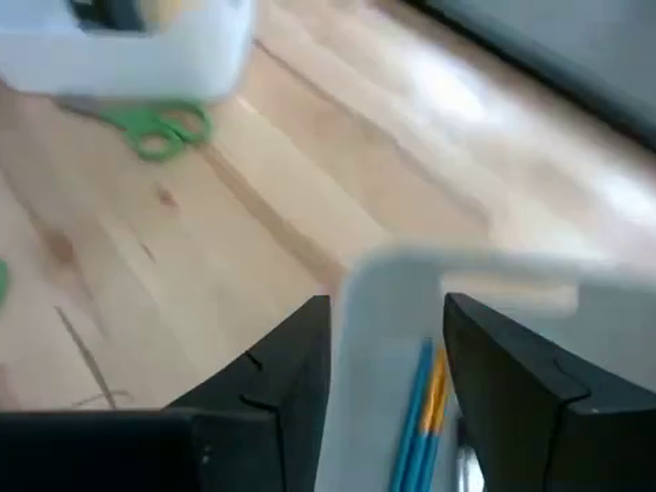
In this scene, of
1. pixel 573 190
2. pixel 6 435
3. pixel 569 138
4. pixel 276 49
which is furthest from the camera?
pixel 276 49

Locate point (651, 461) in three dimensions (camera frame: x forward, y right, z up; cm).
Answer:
(4.5, 3.4, -2.3)

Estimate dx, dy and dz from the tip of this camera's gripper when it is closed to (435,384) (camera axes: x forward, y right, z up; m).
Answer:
(0.118, 0.039, -0.052)

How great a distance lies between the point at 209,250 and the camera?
27.2cm

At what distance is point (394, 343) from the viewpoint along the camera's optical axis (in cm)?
23.6

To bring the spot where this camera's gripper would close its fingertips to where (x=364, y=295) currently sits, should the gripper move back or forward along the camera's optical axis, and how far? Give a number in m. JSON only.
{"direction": "forward", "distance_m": 0.082}

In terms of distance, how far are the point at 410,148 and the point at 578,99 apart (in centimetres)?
13.9

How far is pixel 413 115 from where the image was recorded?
0.332m

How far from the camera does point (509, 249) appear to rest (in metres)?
0.268

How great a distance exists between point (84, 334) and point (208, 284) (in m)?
0.069

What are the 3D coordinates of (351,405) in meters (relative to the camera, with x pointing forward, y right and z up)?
(0.221, 0.012, -0.079)

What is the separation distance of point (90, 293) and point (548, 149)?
0.312 m

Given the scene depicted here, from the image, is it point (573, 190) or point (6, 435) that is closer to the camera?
point (6, 435)

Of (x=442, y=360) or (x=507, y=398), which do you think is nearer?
(x=507, y=398)

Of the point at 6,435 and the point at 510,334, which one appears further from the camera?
the point at 510,334

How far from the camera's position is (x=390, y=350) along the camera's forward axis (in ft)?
0.771

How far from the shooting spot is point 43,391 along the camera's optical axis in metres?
0.230

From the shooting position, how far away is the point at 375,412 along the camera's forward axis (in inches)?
8.67

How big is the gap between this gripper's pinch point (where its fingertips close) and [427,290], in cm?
9.2

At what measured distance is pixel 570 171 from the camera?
11.82 inches

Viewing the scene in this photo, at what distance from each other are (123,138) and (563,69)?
0.337 m

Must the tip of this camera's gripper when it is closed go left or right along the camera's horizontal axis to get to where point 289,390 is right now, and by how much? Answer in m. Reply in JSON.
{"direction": "left", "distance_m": 0.022}

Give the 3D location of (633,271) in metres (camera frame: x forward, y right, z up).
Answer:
(0.257, 0.184, -0.015)

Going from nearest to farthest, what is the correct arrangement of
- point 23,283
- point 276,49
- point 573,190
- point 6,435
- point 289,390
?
point 6,435 < point 289,390 < point 23,283 < point 573,190 < point 276,49

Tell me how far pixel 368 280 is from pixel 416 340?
0.243 ft

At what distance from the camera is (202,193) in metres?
0.296

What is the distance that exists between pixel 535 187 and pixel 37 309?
12.26 inches
